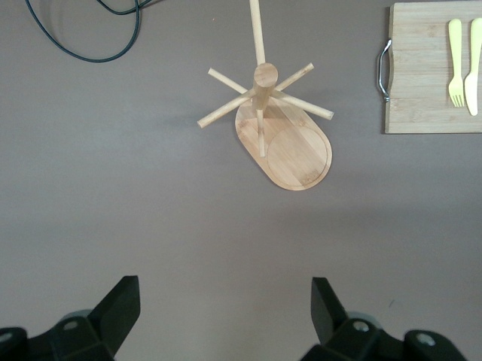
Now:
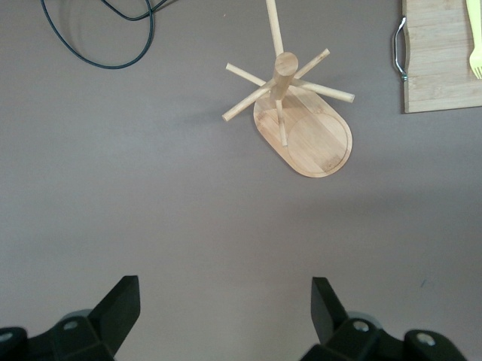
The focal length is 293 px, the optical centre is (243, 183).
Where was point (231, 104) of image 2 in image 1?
[213, 109]
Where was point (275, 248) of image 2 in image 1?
[247, 259]
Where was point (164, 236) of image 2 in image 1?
[134, 239]
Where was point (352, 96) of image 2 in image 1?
[330, 113]
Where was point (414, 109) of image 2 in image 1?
[394, 130]
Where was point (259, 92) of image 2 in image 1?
[237, 101]
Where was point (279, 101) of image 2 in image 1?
[260, 110]
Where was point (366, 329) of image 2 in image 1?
on the gripper
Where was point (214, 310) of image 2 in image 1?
[180, 319]
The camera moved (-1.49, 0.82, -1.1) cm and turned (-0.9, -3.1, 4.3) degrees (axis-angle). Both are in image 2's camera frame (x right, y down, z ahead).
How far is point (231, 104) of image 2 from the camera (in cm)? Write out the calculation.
Same point in image 1: (213, 109)
Lens distortion: small
Corrected for the turn = (213, 109) rotated by (0.9, 3.1, -4.3) degrees = (223, 106)
Disparity in x = 223 − 231 = -8 px, too small to triangulate
Depth ≈ 59.1 cm
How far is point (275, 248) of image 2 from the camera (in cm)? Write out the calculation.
Same point in image 1: (247, 259)
Lens distortion: small
Corrected for the turn = (247, 259) rotated by (0.9, 3.1, -4.3) degrees = (268, 253)
Disparity in x = 268 − 275 = -7 px, too small to triangulate
Depth ≈ 62.4 cm
